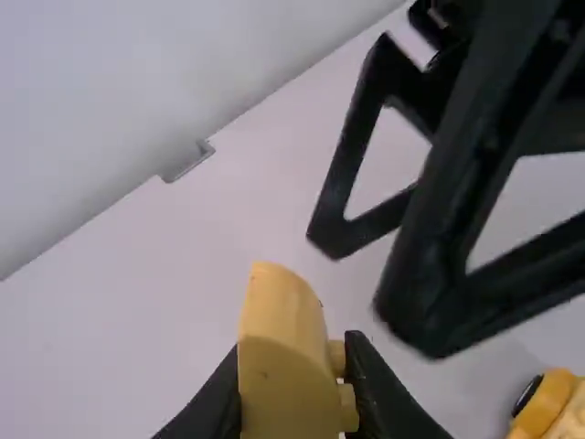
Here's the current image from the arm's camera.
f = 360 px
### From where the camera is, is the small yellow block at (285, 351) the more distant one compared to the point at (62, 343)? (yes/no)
No

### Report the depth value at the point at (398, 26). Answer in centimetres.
From the viewpoint of this photo, the point at (398, 26) is 48 centimetres away.

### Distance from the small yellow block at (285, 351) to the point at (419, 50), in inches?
The point at (419, 50) and the small yellow block at (285, 351) are 18 inches apart.

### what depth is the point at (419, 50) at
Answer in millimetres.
In this image, the depth of the point at (419, 50) is roughly 434 millimetres.

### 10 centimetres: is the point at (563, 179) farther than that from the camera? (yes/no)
Yes

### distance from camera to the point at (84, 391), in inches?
The point at (84, 391) sits 10 inches from the camera.

